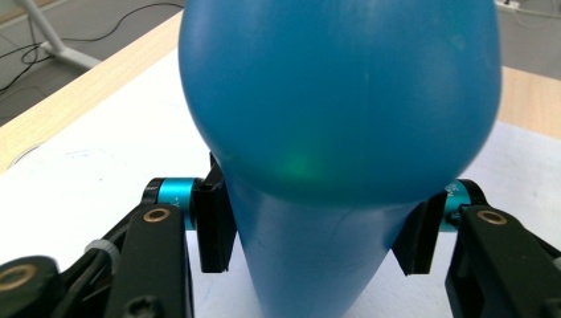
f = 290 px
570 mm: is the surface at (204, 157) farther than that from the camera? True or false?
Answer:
false
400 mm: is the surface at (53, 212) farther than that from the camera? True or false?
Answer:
false
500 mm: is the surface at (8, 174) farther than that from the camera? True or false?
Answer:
false
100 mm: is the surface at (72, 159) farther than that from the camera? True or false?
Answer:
true
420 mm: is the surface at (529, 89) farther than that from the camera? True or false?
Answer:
false
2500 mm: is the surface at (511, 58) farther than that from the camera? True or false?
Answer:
false
